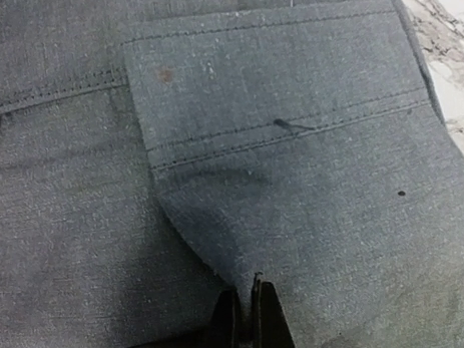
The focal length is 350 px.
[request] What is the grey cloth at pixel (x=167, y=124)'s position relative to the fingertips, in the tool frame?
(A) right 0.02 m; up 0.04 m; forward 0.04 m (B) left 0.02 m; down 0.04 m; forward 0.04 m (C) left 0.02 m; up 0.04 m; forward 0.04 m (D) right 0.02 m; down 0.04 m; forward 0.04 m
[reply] (C)
